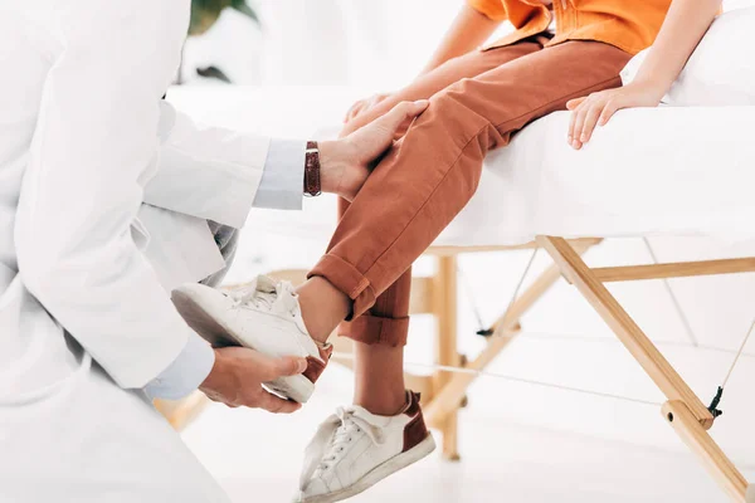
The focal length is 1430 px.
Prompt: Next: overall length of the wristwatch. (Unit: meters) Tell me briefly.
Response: Looks like 0.06 metres.

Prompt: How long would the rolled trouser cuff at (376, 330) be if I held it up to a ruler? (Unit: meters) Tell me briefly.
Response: Approximately 0.09 metres.

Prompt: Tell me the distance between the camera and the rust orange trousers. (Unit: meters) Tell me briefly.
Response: Close to 1.69 metres.

